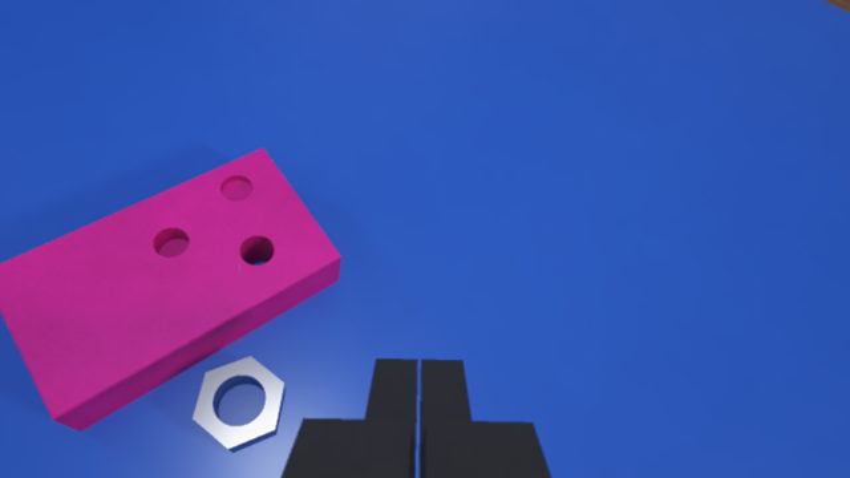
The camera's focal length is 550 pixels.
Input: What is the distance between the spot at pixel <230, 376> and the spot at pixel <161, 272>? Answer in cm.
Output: 4.2 cm
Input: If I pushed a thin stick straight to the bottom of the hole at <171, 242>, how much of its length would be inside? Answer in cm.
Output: 0.9 cm
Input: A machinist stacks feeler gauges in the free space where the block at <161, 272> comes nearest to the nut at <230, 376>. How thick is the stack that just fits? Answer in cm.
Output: 0.9 cm
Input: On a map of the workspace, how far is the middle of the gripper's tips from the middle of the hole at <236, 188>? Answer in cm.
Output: 9.9 cm
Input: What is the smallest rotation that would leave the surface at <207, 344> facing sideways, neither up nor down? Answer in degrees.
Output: 0 degrees
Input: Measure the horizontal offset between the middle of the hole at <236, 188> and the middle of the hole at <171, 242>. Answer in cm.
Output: 3.0 cm
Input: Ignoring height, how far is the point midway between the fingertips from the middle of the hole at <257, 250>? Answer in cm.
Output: 7.3 cm
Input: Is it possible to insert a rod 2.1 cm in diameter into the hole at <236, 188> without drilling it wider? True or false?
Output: false
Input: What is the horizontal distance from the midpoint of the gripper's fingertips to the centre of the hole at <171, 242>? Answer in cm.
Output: 9.6 cm
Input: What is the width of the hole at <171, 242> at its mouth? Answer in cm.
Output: 1.2 cm
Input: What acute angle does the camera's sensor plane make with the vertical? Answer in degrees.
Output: 61 degrees
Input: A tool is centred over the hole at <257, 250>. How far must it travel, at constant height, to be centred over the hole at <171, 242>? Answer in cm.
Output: 2.9 cm
